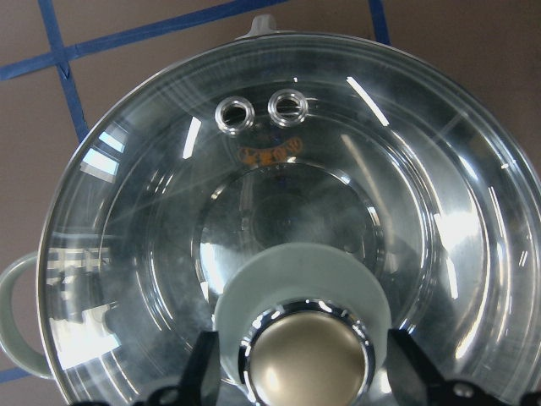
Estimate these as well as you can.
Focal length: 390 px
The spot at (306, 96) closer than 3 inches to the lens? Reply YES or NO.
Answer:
NO
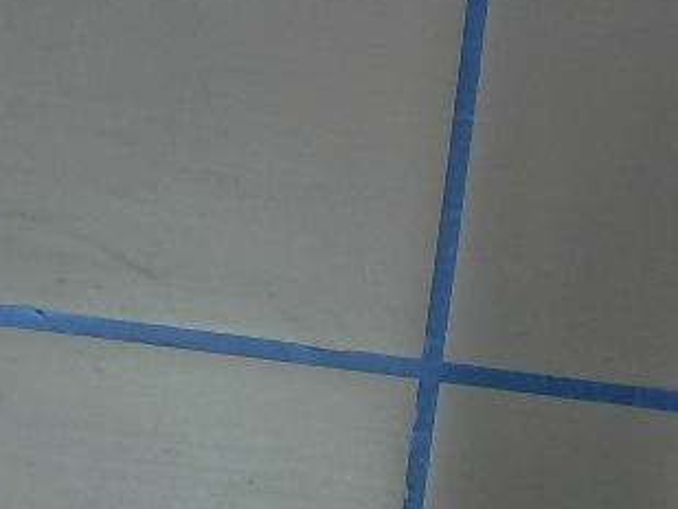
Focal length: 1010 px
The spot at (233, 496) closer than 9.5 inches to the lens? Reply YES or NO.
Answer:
NO
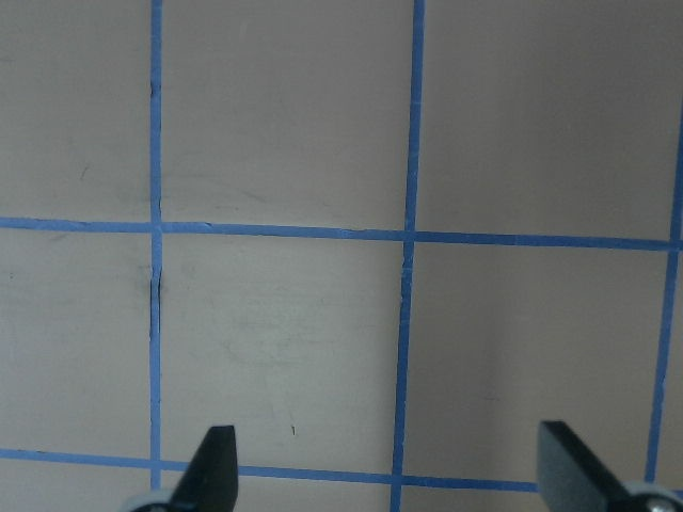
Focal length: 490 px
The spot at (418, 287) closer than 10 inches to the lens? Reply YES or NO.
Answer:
NO
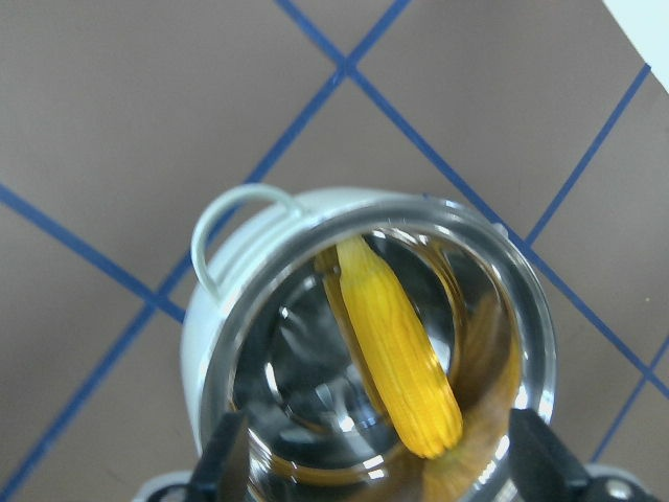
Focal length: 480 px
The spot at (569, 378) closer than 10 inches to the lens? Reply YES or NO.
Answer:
NO
